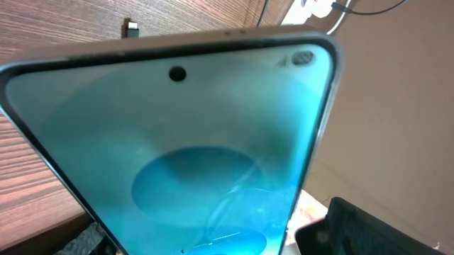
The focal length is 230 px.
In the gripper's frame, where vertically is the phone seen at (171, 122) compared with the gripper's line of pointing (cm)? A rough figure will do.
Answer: up by 5
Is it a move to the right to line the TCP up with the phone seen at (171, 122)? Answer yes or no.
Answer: No
